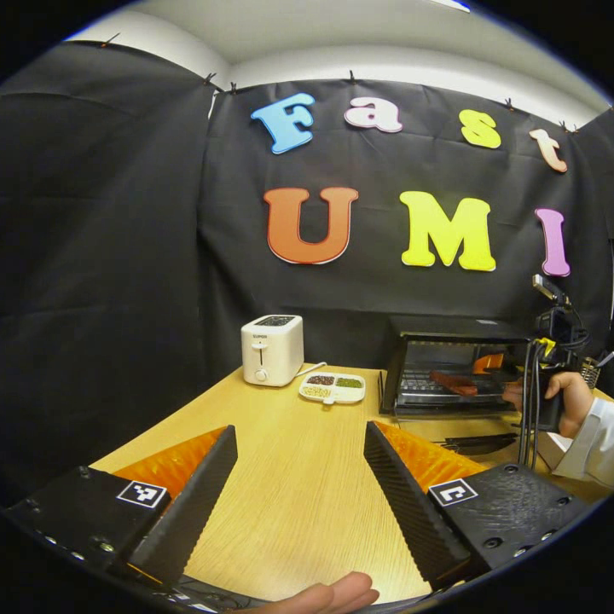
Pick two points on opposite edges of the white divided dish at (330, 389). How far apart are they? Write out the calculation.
Physical size ≈ 15.3 cm
Edges: (300, 385), (365, 392)
Size in the image = √((365 - 300)² + (392 - 385)²) = 65 px
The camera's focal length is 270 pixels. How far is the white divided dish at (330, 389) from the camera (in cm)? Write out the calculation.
Distance = focal length · physical size / size in the image = 270 · 15.3 / 65 = 63.6 cm
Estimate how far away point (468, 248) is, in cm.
75.1
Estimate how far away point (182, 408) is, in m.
0.49
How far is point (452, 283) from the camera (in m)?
0.77
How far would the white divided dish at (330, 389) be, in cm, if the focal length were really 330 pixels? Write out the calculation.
Distance = focal length · physical size / size in the image = 330 · 15.3 / 65 = 77.7 cm
